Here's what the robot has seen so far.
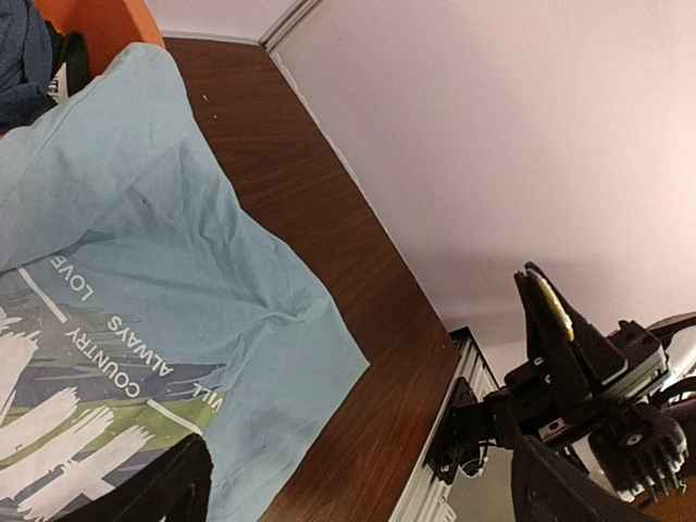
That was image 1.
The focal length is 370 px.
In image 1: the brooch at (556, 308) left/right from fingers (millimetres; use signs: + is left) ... -102
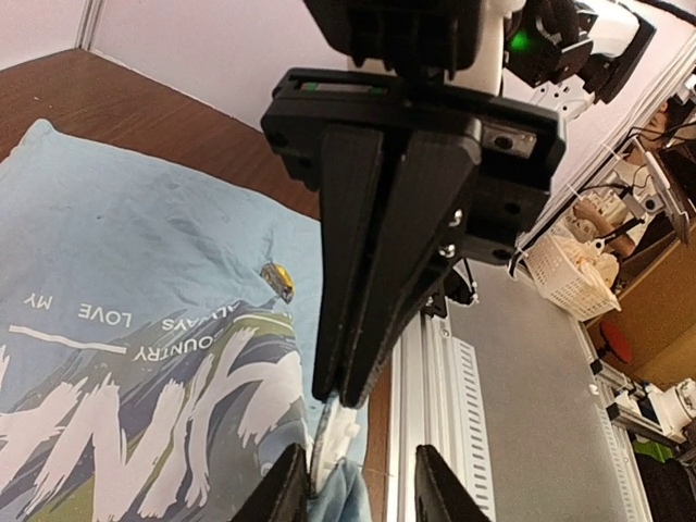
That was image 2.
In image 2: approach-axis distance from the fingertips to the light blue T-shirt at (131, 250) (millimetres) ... 203
